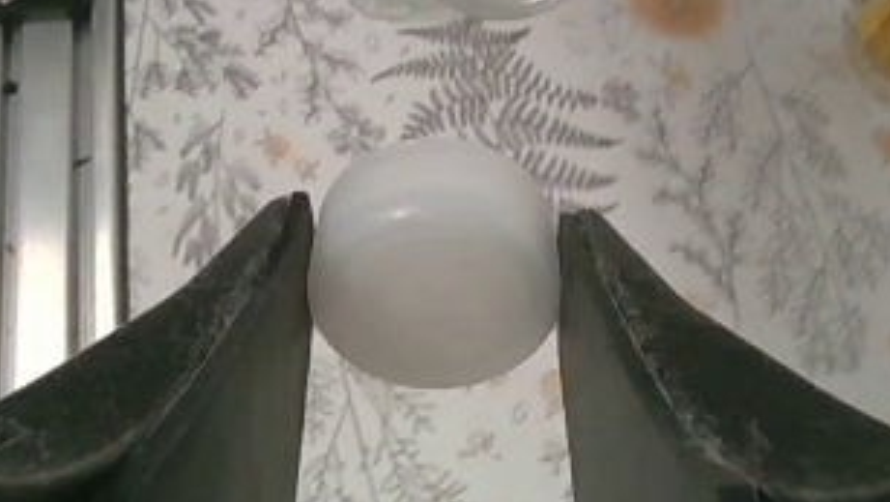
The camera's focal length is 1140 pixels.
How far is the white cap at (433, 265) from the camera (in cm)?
14.6
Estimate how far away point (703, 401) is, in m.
0.084
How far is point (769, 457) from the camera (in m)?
0.072
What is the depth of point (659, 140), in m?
0.502
